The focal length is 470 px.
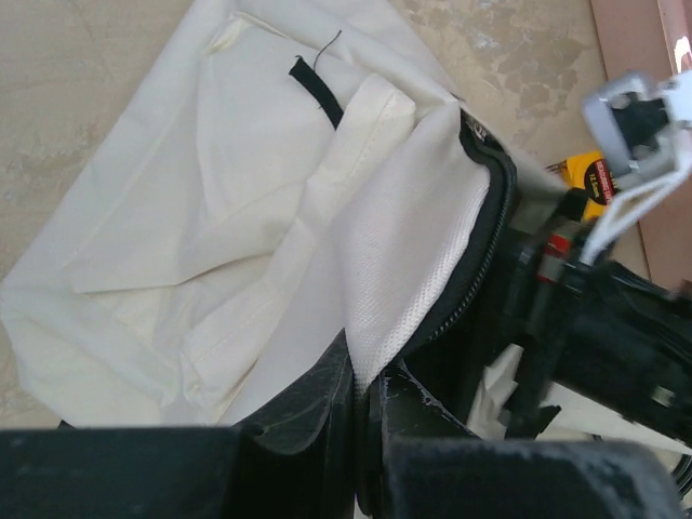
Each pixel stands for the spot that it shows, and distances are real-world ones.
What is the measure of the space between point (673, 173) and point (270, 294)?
240 millimetres

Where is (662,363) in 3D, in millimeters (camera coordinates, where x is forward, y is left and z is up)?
(165, -120, -40)

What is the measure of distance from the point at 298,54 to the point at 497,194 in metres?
0.25

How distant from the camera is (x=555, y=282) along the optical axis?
0.17 m

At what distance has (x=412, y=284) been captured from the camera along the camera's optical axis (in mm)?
122

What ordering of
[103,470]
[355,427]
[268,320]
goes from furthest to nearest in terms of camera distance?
[268,320] > [355,427] > [103,470]

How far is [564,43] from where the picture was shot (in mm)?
396

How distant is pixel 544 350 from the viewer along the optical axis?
18.1 centimetres

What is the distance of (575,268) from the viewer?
0.545 feet

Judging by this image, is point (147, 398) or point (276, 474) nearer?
point (276, 474)

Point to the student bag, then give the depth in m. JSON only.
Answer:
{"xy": [230, 227], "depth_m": 0.339}

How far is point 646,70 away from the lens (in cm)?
32.9

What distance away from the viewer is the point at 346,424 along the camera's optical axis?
8.4 centimetres

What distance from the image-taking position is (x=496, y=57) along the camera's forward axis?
1.294 feet

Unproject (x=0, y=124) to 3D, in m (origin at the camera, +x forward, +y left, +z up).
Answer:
(0.382, 0.263, 0.103)

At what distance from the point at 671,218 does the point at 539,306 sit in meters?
0.24

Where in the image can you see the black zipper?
(489, 247)

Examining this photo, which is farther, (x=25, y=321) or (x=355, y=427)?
(x=25, y=321)
